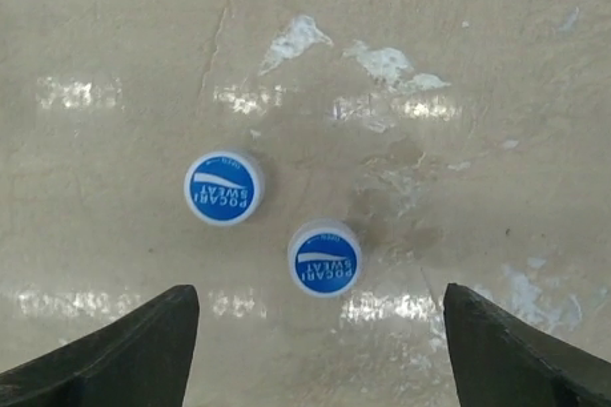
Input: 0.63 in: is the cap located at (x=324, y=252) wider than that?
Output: Yes
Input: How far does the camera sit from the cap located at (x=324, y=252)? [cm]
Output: 20.4 cm
